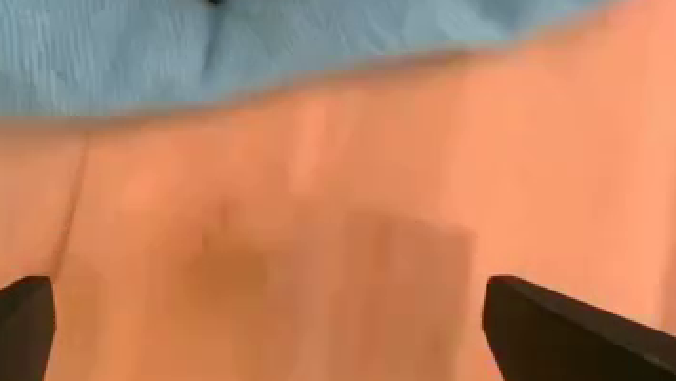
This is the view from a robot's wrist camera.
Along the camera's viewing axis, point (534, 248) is 14 centimeters out.
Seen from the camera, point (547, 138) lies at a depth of 15 centimeters.
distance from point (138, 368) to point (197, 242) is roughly 3 centimeters
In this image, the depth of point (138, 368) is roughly 12 centimeters.
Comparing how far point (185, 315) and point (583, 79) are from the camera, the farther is point (583, 79).
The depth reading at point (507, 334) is 11 centimeters.
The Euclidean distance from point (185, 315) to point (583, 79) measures 10 centimeters.
